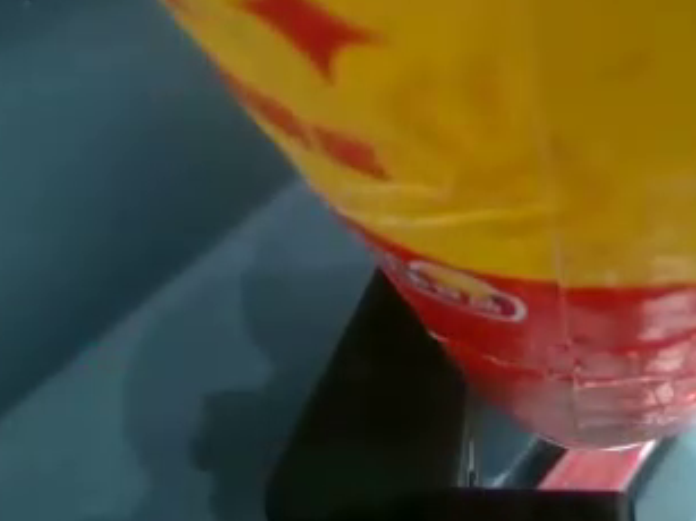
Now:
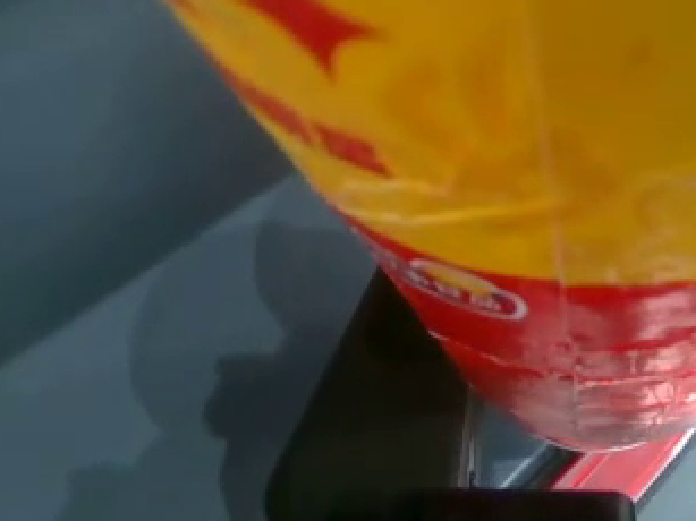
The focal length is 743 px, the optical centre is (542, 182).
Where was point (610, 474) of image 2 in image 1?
hidden
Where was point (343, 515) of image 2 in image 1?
on the gripper
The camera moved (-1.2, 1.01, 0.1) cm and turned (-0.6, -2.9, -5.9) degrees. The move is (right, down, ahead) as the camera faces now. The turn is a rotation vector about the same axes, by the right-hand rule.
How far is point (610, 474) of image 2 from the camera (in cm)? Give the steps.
Match in image 1: hidden, so can't triangulate
Depth ≈ 22.7 cm
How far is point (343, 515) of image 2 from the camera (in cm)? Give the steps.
Match in image 1: it moves with the camera, so can't triangulate
Depth ≈ 6.8 cm
